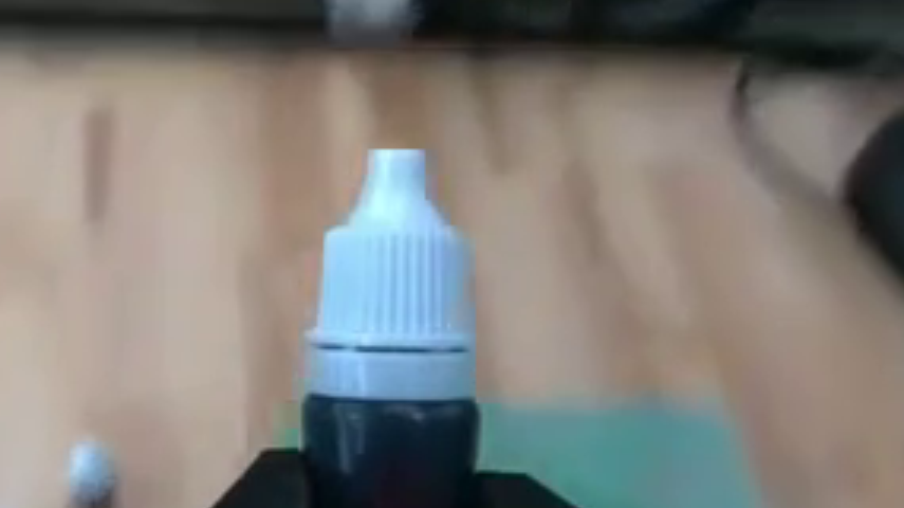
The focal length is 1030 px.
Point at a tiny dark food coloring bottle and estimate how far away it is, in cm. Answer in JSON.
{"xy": [398, 315], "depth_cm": 9.9}
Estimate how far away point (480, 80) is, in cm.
60.6
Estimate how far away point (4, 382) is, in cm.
45.6
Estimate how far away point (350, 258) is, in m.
0.103
